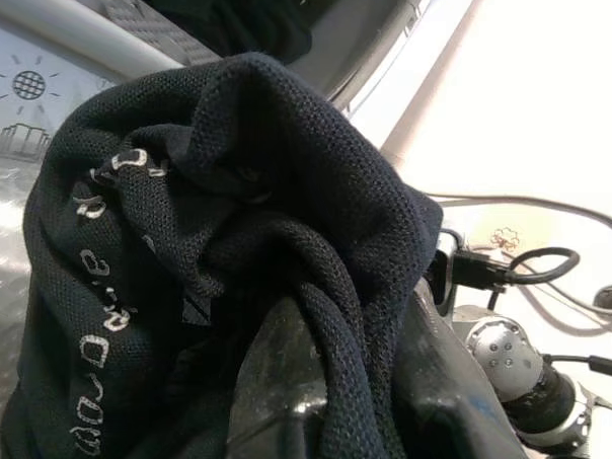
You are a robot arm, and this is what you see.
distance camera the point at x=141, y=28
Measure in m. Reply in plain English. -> Roughly 0.226 meters from the viewpoint.
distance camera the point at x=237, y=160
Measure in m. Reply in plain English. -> Roughly 0.073 meters from the viewpoint.
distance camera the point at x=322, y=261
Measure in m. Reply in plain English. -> Roughly 0.066 meters from the viewpoint.
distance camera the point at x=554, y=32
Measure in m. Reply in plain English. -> Roughly 0.464 meters from the viewpoint.
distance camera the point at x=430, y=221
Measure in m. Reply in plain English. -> Roughly 0.068 meters from the viewpoint.
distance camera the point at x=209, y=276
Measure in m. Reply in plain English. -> Roughly 0.079 meters from the viewpoint.
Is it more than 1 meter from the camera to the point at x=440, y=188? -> No.
